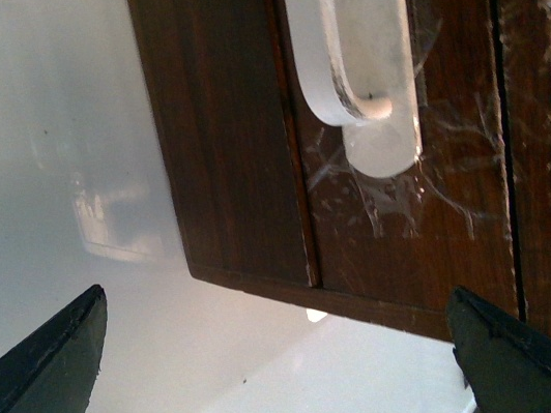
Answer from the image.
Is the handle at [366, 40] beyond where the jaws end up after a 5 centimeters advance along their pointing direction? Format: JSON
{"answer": true}

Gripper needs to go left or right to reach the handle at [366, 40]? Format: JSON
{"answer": "right"}

